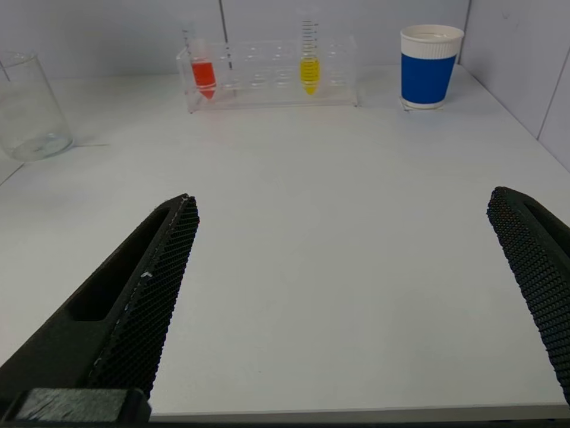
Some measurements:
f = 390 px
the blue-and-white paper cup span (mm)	107
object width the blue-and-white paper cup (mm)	62
